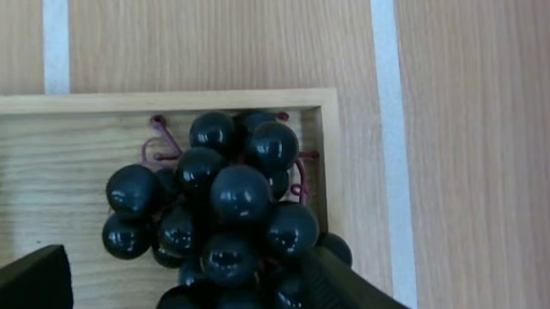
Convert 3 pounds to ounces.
48 ounces
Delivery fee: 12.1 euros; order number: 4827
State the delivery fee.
The delivery fee is 12.1 euros.
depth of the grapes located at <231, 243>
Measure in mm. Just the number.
142
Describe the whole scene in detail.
A bunch of shiny, dark grapes with purplish stems sits in the corner of a shallow light wooden tray. The tray rests on a wood-grain surface marked with pale strips. Dark, blurry shapes, likely gripper fingers, reach in from the bottom edge.
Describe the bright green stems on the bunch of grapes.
The stems aren't green; they are a reddish purple.
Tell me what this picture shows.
It shows a bunch of glossy dark grapes in a wooden tray on a wood-grain surface, with dark gripper parts at the bottom edge.
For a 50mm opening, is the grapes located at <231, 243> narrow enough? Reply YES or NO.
YES
